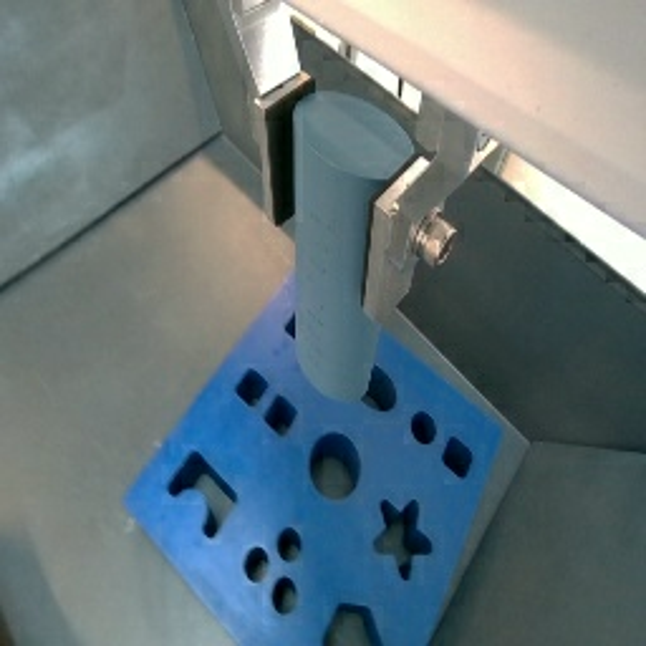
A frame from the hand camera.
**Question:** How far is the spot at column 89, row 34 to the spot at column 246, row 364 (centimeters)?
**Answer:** 37.2

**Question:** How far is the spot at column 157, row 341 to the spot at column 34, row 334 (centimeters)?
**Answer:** 13.1

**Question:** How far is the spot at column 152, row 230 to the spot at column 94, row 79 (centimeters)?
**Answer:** 15.3

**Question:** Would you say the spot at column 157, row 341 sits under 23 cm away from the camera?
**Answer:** no

